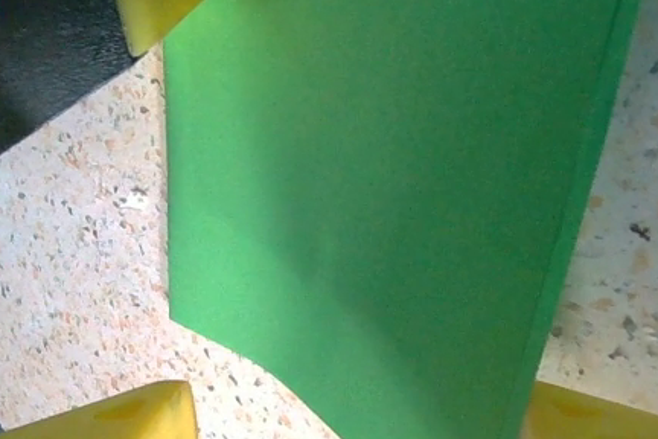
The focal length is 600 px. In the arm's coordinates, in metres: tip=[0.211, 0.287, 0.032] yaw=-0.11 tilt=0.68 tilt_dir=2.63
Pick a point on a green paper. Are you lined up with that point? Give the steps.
Green paper: at (392, 92)
Spot straight below the gripper: (410, 360)
Gap right in the image ≈ -0.003 m
Gap up in the image ≈ 0.048 m
Image right, in the arm's axes = (cos(yaw), sin(yaw)) = (cos(-0.11), sin(-0.11)) = (0.994, -0.110)
Image up, in the arm's axes = (-sin(yaw), cos(yaw)) = (0.110, 0.994)
Move = gap right × image right + gap up × image up = -0.003 × (0.994, -0.110) + 0.048 × (0.110, 0.994) = (0.002, 0.048) m
New position = tip + move = (0.211, 0.287) + (0.002, 0.048) = (0.213, 0.335) m
Distance to move = √(0.002² + 0.048²) = 0.048 m
Lined up (within 0.02 m)? 0.048 ≥ 0.02, so no
